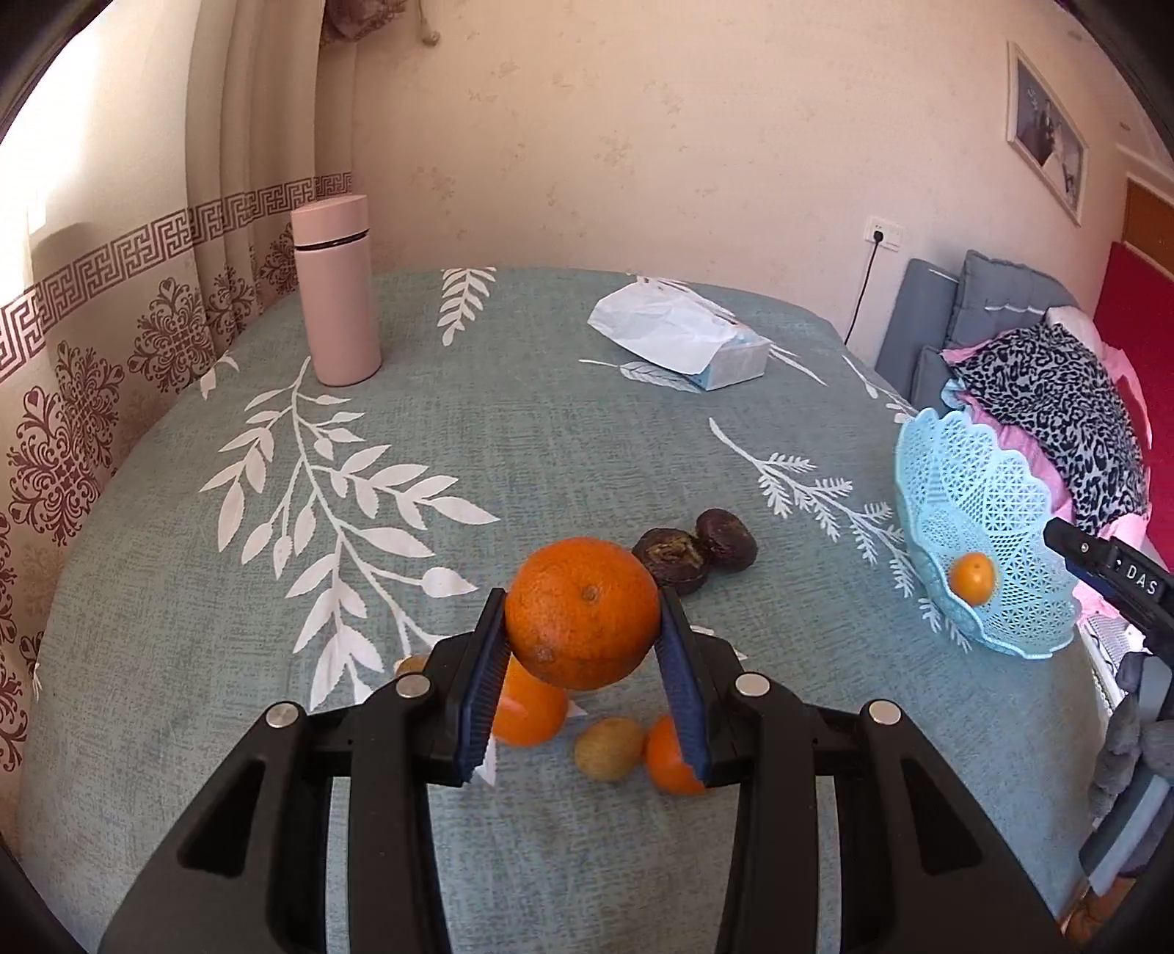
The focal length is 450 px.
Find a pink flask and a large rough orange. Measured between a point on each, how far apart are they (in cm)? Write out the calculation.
Pink flask: pixel (332, 246), depth ≈ 26.7 cm
Large rough orange: pixel (580, 604), depth ≈ 9.8 cm
Difference across the image ≈ 27.8 cm
Depth difference = 26.7 - 9.8 = 16.9 cm
Distance = √(difference across the image² + depth difference²) = √(27.8² + 16.9²) = 32.5 cm
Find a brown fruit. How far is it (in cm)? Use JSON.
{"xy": [609, 750], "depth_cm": 14.8}
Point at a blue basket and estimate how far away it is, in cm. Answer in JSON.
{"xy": [968, 494], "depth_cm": 28.8}
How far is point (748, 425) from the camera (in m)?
0.355
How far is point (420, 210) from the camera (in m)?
0.867
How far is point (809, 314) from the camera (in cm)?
55.1
